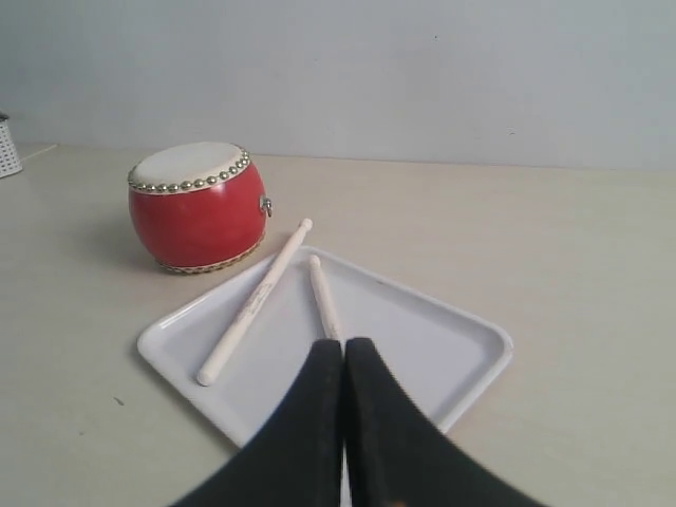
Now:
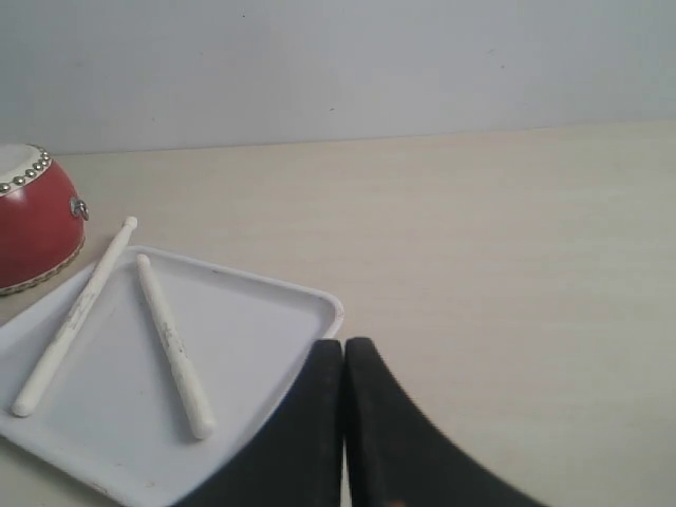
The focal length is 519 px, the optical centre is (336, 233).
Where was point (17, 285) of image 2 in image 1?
[207, 266]
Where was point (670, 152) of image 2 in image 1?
out of view
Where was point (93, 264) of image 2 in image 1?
[271, 257]
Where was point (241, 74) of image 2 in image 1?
[423, 92]
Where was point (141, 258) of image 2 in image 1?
[313, 258]
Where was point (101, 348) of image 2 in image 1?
[274, 336]
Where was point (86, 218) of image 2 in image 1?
[269, 214]
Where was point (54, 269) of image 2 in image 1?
[238, 257]
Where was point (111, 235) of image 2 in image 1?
[288, 233]
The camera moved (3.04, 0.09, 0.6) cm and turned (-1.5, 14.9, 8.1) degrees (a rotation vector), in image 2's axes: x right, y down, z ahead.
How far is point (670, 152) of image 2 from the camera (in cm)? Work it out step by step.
In image 1: out of view, so can't triangulate
Depth: about 58.3 cm
